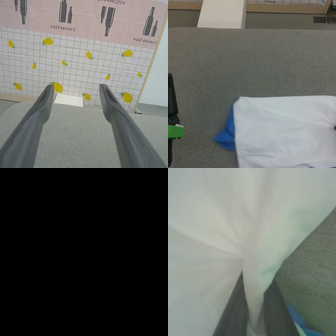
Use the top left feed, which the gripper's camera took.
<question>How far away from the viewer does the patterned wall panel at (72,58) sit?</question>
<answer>87.7cm</answer>
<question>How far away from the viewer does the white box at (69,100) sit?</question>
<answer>92.4cm</answer>
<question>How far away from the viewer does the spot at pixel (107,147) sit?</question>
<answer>30.3cm</answer>
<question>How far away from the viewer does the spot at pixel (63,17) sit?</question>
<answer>76.3cm</answer>
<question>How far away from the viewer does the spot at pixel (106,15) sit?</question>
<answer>78.2cm</answer>
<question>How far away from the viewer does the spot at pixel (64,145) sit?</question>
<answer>28.7cm</answer>
